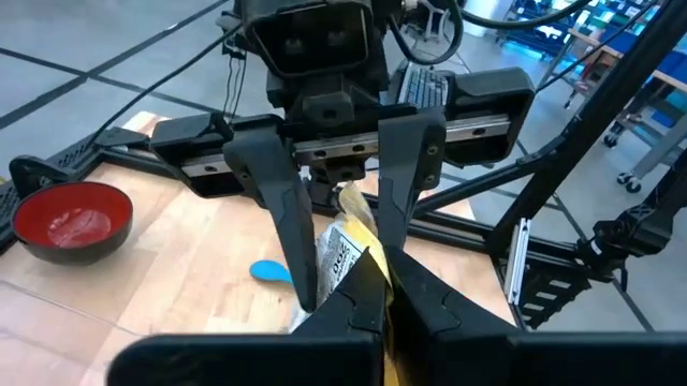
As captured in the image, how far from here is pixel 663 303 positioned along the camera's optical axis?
218.9 centimetres

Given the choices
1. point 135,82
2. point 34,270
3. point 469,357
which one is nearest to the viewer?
point 469,357

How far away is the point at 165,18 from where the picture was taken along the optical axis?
3.316m

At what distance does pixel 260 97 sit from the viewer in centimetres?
267.7

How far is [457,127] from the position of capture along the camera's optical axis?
0.172 m

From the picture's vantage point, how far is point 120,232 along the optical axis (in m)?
0.408

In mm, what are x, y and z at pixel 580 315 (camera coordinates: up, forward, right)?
(-653, 1887, 1282)

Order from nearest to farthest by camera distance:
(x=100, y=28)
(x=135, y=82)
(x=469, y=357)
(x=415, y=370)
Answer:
(x=469, y=357)
(x=415, y=370)
(x=135, y=82)
(x=100, y=28)

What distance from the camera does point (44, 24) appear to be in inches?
100.90

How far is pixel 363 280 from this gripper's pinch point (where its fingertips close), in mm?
30

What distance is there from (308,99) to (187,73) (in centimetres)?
288.7

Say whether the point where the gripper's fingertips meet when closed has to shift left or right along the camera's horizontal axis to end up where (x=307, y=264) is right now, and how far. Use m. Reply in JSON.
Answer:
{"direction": "left", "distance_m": 0.026}

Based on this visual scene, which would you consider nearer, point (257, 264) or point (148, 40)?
point (257, 264)

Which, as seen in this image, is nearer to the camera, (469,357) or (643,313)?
(469,357)

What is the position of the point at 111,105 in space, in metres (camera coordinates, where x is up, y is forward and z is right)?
(0.546, 2.064, -1.409)

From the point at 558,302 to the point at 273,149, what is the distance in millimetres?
804

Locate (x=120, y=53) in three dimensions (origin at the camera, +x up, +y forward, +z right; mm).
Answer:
(1076, 2576, -1688)

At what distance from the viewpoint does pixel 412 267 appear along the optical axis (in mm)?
88

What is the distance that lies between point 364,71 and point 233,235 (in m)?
0.424

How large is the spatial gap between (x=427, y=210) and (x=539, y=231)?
2.190 metres

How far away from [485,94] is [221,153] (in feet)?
0.444

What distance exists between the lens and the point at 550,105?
182.81 inches

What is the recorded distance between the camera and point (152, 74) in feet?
8.114

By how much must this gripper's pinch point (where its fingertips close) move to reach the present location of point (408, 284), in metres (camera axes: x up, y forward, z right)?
(-0.001, -0.031, 0.004)

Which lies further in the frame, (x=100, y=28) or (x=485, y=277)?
(x=100, y=28)

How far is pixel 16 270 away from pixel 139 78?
2.418 m

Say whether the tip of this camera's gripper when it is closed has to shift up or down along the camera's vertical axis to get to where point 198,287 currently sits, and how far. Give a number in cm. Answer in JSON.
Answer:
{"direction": "down", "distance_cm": 10.0}
